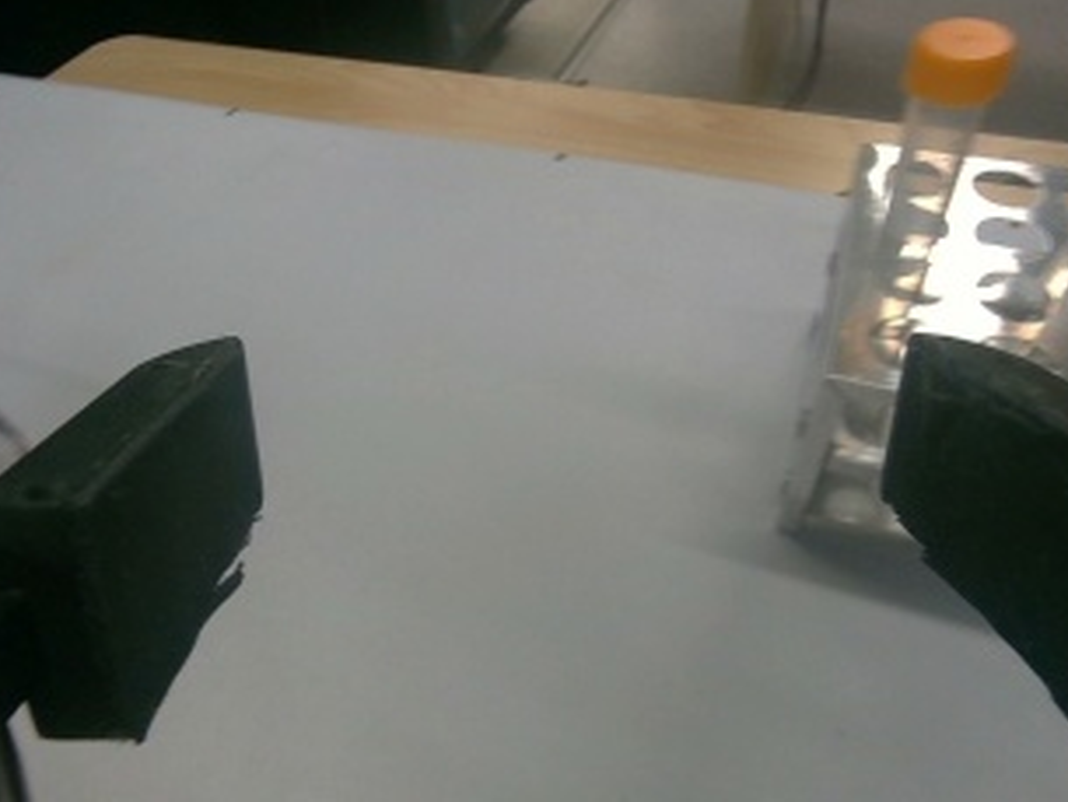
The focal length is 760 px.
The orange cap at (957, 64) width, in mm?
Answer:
21
